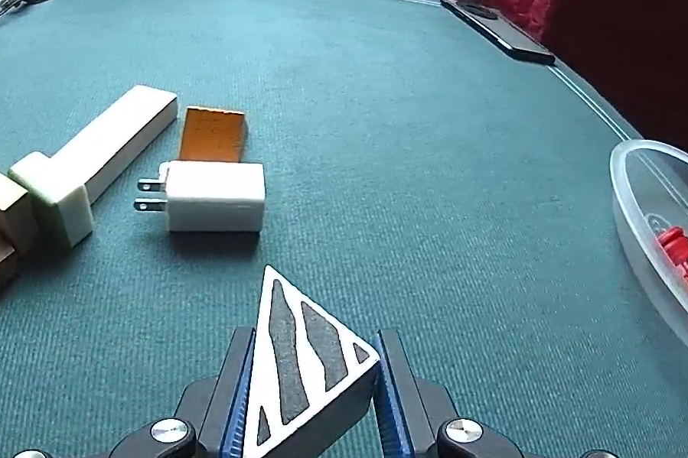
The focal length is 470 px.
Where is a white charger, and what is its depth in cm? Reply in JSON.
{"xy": [203, 194], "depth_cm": 19.7}
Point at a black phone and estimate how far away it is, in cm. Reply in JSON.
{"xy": [487, 22], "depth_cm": 51.1}
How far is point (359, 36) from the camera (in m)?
0.41
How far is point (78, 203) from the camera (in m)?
0.18
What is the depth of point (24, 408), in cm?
13.6
